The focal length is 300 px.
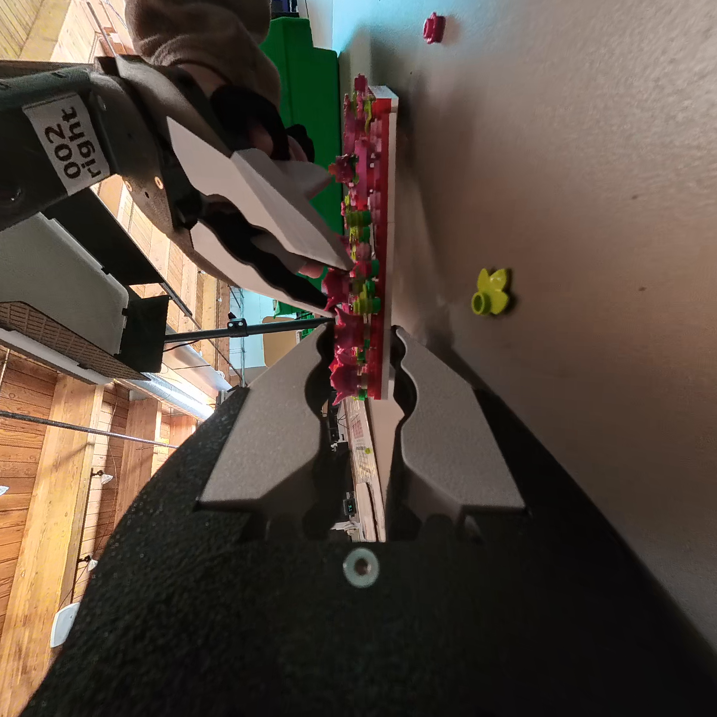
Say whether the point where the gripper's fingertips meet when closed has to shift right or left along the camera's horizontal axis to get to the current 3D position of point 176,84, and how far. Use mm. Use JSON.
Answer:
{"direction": "left", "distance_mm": 74}

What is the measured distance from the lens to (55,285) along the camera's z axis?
17.59 inches

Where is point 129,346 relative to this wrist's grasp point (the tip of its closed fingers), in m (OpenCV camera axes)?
(-0.435, -0.007, 0.420)

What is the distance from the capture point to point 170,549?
55 mm

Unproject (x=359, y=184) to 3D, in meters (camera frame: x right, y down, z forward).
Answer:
(0.001, -0.080, 0.139)

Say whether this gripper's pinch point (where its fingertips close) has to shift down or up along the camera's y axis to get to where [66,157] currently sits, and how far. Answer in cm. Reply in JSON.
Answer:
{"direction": "up", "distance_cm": 8.7}

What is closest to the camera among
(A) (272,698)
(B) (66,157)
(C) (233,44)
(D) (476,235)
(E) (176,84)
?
(A) (272,698)

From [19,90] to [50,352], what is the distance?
1.400 ft

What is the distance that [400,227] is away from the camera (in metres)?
0.17

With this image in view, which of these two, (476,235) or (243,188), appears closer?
(476,235)

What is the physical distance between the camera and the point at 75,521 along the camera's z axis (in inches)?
108.13

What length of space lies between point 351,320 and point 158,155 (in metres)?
0.12

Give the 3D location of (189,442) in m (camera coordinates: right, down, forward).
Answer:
(-0.042, 0.021, 0.076)

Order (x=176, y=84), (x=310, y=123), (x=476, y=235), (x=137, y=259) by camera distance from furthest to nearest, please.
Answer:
(x=137, y=259)
(x=310, y=123)
(x=176, y=84)
(x=476, y=235)

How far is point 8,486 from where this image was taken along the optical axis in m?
2.53

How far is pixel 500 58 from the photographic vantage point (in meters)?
0.08

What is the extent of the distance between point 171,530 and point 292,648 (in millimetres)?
32

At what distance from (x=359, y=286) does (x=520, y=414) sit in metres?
0.08

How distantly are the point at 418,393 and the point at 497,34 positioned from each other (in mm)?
98

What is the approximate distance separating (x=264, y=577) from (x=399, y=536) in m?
0.18

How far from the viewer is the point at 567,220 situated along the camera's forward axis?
6.3cm

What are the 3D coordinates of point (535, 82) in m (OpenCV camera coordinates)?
(0.040, -0.062, 0.068)

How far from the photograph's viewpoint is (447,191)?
0.368 feet

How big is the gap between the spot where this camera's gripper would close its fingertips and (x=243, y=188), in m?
0.08

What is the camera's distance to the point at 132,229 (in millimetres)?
4790

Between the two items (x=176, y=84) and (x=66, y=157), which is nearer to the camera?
(x=176, y=84)

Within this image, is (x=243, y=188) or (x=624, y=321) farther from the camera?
(x=243, y=188)
